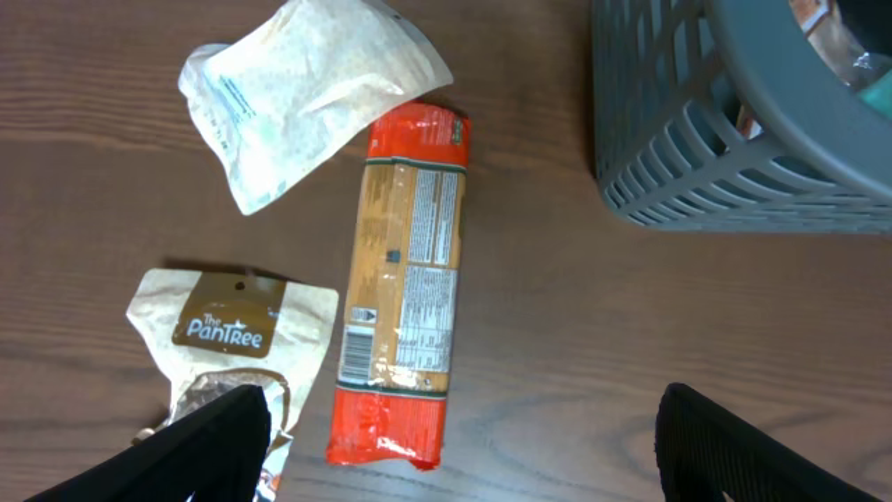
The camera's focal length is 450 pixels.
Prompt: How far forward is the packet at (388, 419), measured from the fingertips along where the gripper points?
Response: 18.0 centimetres more.

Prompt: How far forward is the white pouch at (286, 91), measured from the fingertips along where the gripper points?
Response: 31.5 centimetres more.

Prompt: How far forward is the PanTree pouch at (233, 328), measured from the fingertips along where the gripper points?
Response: 21.5 centimetres more.

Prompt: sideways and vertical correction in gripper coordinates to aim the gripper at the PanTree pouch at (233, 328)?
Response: Shift 16.6 centimetres left and 13.4 centimetres down.

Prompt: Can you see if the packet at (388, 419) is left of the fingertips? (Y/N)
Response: Y

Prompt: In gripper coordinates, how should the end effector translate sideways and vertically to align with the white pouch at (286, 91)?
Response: You'd move 13.2 centimetres left and 2.8 centimetres up.

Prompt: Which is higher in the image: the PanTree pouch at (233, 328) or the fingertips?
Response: The PanTree pouch at (233, 328) is higher in the image.

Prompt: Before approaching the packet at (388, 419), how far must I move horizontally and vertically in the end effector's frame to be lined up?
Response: The gripper should go 4.6 centimetres left and 19.2 centimetres down.

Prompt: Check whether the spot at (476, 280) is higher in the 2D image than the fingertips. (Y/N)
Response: Y.

